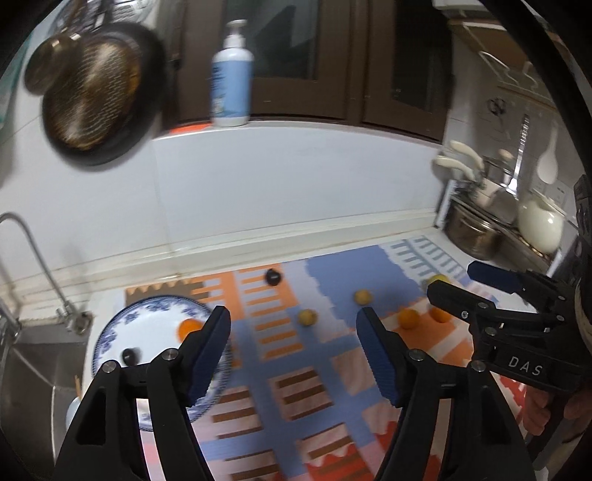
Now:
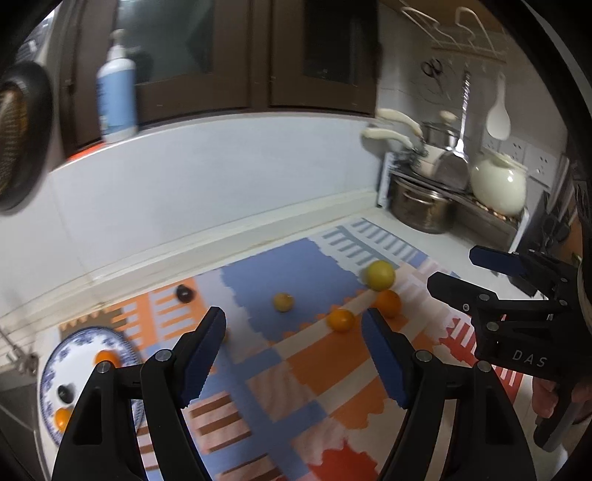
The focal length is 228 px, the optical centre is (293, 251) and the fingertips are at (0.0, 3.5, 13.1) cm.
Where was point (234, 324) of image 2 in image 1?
[318, 310]
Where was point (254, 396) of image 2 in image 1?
[336, 372]
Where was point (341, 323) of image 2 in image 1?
[408, 321]
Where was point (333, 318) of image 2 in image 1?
[402, 316]
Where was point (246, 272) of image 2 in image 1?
[328, 267]
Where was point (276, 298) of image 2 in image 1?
[358, 293]
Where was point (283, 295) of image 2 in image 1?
[365, 291]
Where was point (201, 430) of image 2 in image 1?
[286, 399]
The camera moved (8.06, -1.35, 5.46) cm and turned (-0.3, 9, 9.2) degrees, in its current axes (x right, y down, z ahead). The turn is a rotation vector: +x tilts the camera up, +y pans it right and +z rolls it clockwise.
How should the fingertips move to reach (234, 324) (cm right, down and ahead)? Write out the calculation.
In image 1: (318, 310)
Lens distortion: too large to triangulate
Depth by eye ~ 29.1 cm
Right of the camera ~ -8.0 cm
Down from the camera ~ 10.0 cm
Offset = (right, down, depth) - fingertips = (-8.0, 10.0, 29.1) - (0.0, 3.5, 13.1) = (-8.0, 6.5, 16.0) cm
Between the fingers? no
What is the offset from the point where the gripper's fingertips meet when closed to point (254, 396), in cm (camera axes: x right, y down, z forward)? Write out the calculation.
In image 1: (336, 372)
Lens distortion: too large to triangulate
Depth by eye ~ 20.9 cm
Right of the camera ~ -4.3 cm
Down from the camera ~ 15.9 cm
Offset = (right, down, depth) - fingertips = (-4.3, 15.9, 20.9) - (0.0, 3.5, 13.1) = (-4.3, 12.4, 7.8) cm
Between the fingers? no
